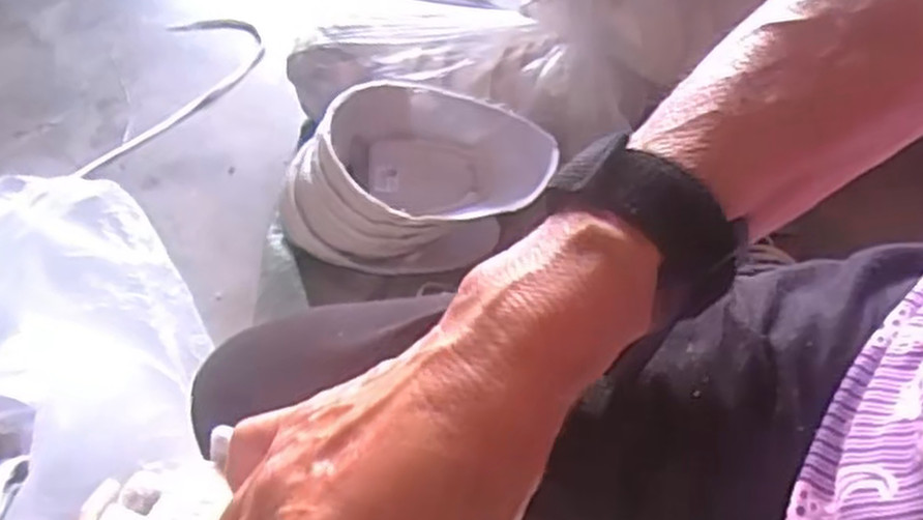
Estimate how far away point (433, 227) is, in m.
0.763
